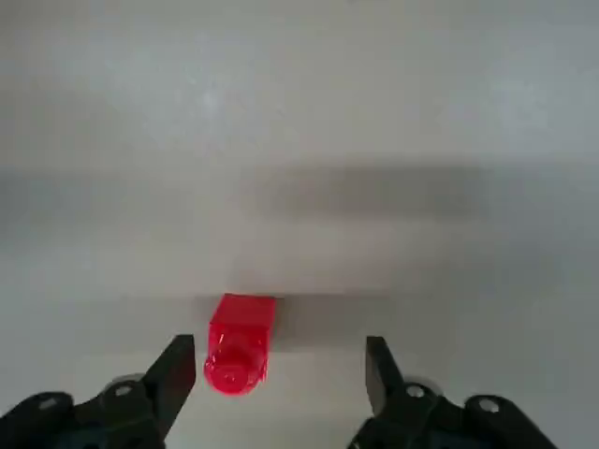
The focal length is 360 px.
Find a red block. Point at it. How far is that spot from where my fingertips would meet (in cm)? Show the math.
Where the fingertips would meet: pixel (281, 347), depth ≈ 15.6 cm
Red block: pixel (240, 355), depth ≈ 16.8 cm
Forward = object depth - fingertip depth = 16.8 - 15.6 = 1.2 cm
Right of the fingertips ≈ -2.0 cm
Down from the fingertips ≈ 0.8 cm
Straight-line distance = √(forward² + right² + down²) = √(1.2² + (-2.0)² + 0.8²) = 2.5 cm
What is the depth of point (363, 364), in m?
0.224
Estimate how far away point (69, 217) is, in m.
0.204
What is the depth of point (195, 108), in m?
0.190
